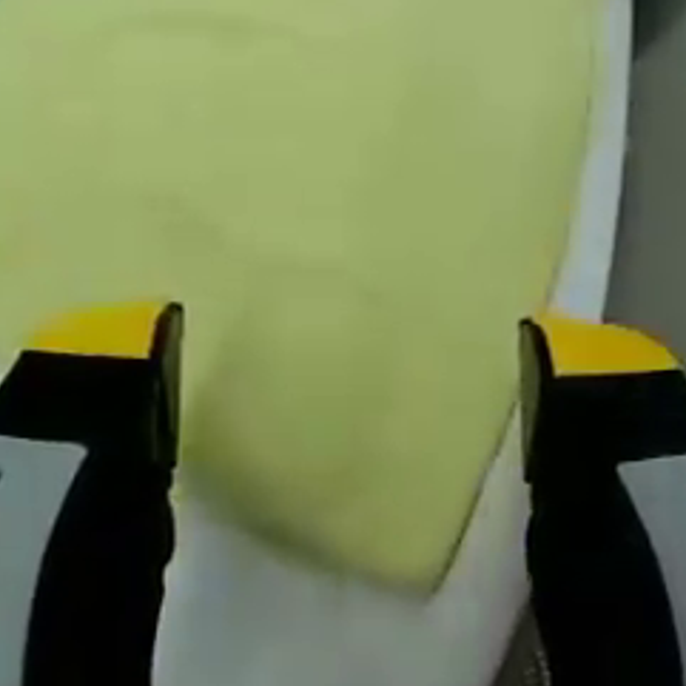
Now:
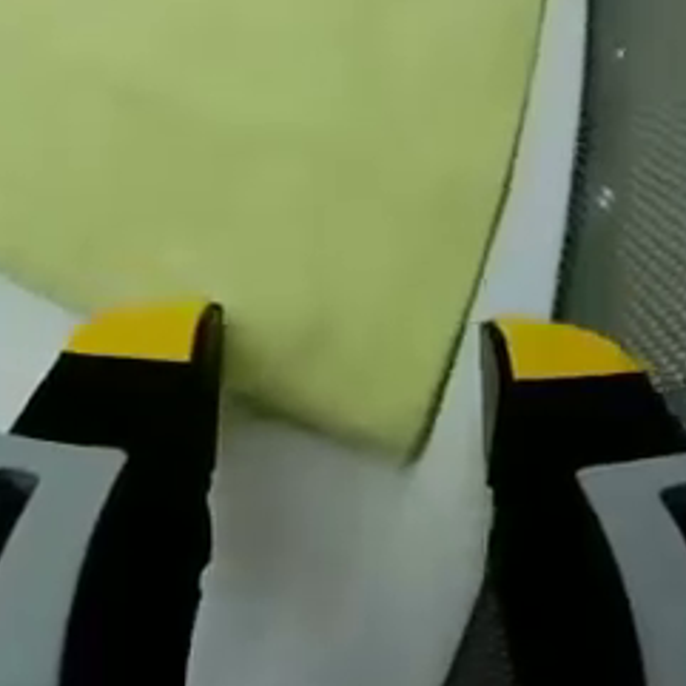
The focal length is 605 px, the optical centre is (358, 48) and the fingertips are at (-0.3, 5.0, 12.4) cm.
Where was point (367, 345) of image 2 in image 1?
[393, 492]
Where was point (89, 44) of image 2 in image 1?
[120, 152]
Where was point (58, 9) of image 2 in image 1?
[88, 110]
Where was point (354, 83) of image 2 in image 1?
[388, 222]
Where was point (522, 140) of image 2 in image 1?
[556, 288]
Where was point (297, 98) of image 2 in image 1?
[329, 233]
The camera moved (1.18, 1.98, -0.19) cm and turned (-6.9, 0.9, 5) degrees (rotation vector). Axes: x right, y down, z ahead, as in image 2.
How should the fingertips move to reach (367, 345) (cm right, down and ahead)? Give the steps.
Same point in image 1: (393, 492)
Lens distortion: too large to triangulate
Estimated depth ≈ 12.7 cm
Right of the camera ≈ 0.2 cm
Down from the camera ≈ 6.8 cm
Offset = (right, down, depth) - fingertips = (0.2, 6.8, 12.7) - (-0.3, 5.0, 12.4) = (0.5, 1.8, 0.3) cm
Between the fingers? maybe
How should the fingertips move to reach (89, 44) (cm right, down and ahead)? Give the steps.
Same point in image 1: (120, 152)
Lens distortion: too large to triangulate
Estimated depth ≈ 18.9 cm
Right of the camera ≈ -9.0 cm
Down from the camera ≈ -0.1 cm
Offset = (right, down, depth) - fingertips = (-9.0, -0.1, 18.9) - (-0.3, 5.0, 12.4) = (-8.7, -5.1, 6.5) cm
Between the fingers? no
